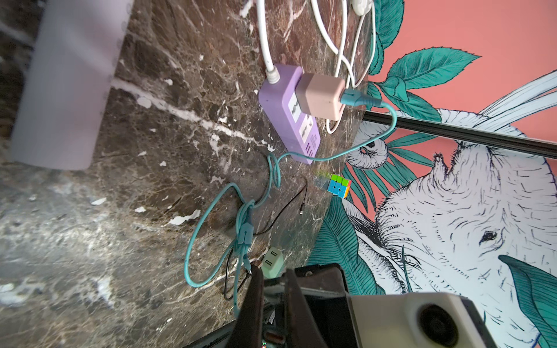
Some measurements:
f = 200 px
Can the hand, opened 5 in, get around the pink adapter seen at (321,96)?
Yes.
